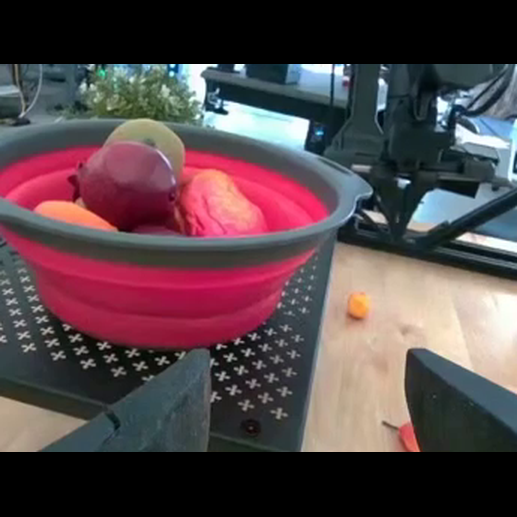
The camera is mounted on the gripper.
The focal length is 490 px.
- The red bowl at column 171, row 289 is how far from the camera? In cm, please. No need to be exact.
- 20 cm.
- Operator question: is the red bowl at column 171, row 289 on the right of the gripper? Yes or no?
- No.
